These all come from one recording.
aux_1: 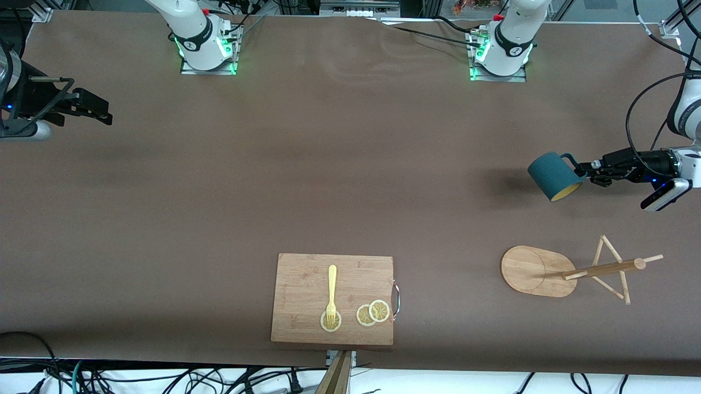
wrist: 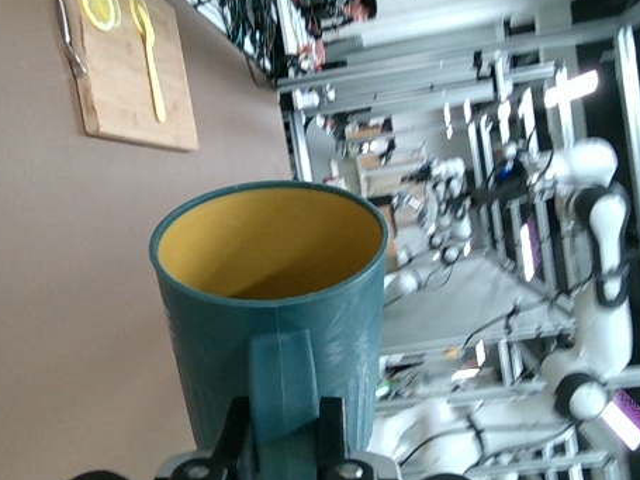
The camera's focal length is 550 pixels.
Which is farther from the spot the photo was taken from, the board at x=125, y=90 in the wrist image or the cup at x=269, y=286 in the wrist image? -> The board.
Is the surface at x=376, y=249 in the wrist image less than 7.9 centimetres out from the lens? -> No.
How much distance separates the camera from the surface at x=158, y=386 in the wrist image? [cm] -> 67.4 centimetres.
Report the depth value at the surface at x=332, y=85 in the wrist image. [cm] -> 197.3 centimetres.
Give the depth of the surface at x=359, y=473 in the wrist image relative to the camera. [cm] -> 11.8 centimetres.
